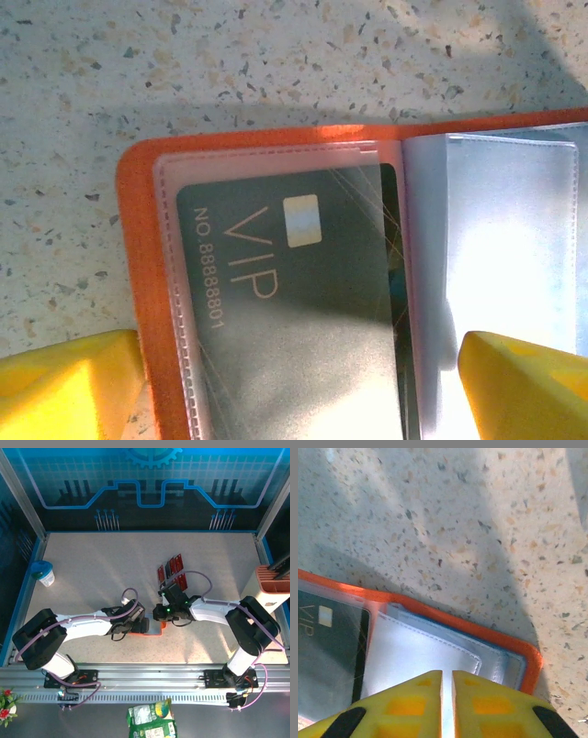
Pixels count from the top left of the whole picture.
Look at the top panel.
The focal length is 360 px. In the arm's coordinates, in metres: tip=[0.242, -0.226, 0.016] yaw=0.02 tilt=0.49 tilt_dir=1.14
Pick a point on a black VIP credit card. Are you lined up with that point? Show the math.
Black VIP credit card: pixel (294, 303)
Spot straight below the gripper: (298, 350)
Offset right in the image ≈ -0.003 m
Offset up in the image ≈ 0.015 m
Image right, in the arm's axes = (cos(yaw), sin(yaw)) = (cos(0.02), sin(0.02)) = (1.000, 0.020)
Image up, in the arm's axes = (-sin(yaw), cos(yaw)) = (-0.020, 1.000)
Move = offset right * image right + offset up * image up = -0.003 * (1.000, 0.020) + 0.015 * (-0.020, 1.000) = (-0.003, 0.015) m
New position = tip + move = (0.242, -0.226) + (-0.003, 0.015) = (0.239, -0.211) m
Length of the move = sqrt((-0.003)^2 + 0.015^2) = 0.015 m
Lined up (within 0.02 m)? 0.015 < 0.02, so yes
